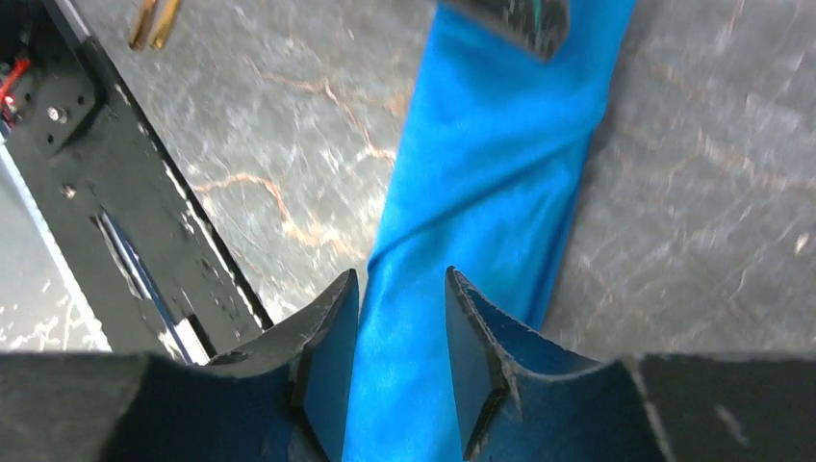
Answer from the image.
Q1. Which side would I find the cloth at x=505, y=113 on relative to my fingers, left or right?
(a) left
(b) right
A1. (b)

Q2. Measured only along the gripper's pointing direction, how far away from the fingertips is the cloth at x=505, y=113?
(a) 4.3 in
(b) 2.1 in
(c) 3.0 in
(d) 1.4 in
A2. (c)

